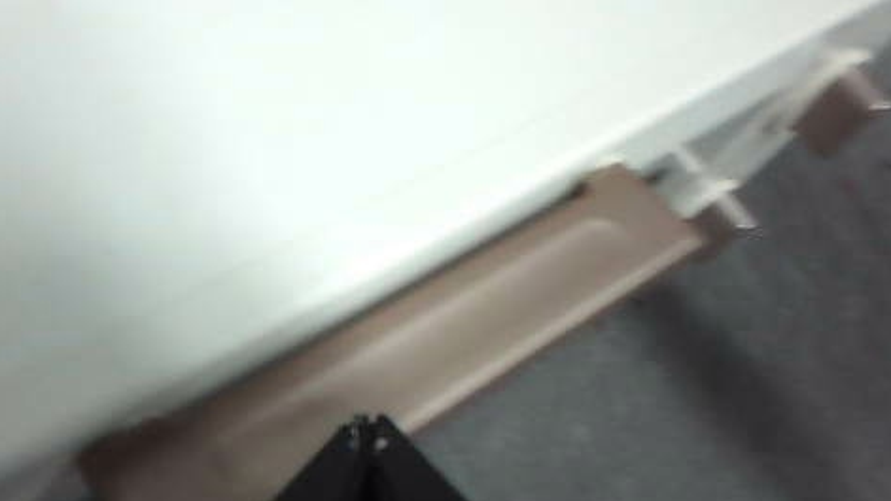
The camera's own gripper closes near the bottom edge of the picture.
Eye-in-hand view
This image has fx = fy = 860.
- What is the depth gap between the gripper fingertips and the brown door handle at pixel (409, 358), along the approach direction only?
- 4.3 cm.
